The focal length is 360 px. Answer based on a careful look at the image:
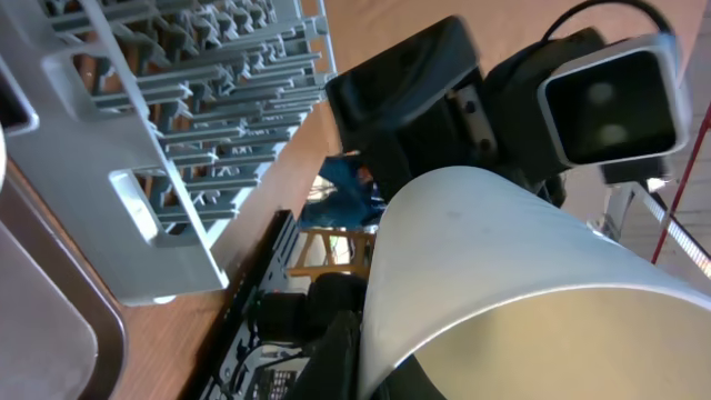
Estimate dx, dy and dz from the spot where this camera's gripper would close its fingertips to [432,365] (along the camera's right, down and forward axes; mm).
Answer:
(24, 17, 16)

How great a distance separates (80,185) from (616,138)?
30.1 cm

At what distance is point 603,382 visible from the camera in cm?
9.2

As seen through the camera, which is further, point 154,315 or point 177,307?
point 177,307

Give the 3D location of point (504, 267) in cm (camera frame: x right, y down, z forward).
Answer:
(2.4, 1.1, 6.0)

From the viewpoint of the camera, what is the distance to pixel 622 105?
5.44 inches

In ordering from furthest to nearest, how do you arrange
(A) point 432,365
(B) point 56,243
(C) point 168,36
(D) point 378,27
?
1. (D) point 378,27
2. (C) point 168,36
3. (B) point 56,243
4. (A) point 432,365

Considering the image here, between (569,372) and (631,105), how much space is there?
0.338 ft

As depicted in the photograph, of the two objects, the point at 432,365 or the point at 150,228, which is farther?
the point at 150,228

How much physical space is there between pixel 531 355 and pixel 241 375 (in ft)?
1.372

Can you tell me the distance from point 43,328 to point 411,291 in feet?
0.951

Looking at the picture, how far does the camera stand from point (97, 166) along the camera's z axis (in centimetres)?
22.6

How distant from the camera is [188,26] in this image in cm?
38.6

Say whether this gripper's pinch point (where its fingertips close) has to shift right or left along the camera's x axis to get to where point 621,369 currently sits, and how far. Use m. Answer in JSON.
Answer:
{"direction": "right", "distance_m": 0.067}

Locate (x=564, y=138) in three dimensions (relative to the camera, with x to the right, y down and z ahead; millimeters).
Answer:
(90, -27, 157)

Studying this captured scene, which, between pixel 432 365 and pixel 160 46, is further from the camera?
pixel 160 46

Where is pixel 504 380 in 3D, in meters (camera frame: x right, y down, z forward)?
(0.045, 0.055, 0.109)

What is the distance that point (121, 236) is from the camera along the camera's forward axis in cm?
25.6

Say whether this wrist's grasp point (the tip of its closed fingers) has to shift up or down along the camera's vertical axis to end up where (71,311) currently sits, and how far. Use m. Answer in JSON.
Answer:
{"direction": "down", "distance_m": 0.046}

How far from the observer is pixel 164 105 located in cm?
34.9

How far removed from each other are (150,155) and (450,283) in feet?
0.715

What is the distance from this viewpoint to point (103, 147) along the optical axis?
0.717 feet

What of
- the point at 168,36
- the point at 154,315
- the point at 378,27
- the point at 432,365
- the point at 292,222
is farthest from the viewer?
the point at 378,27

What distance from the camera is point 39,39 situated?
0.615 ft

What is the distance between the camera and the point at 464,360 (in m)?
0.113

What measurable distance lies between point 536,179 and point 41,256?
30.9cm

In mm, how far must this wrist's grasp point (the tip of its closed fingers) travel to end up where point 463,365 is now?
42
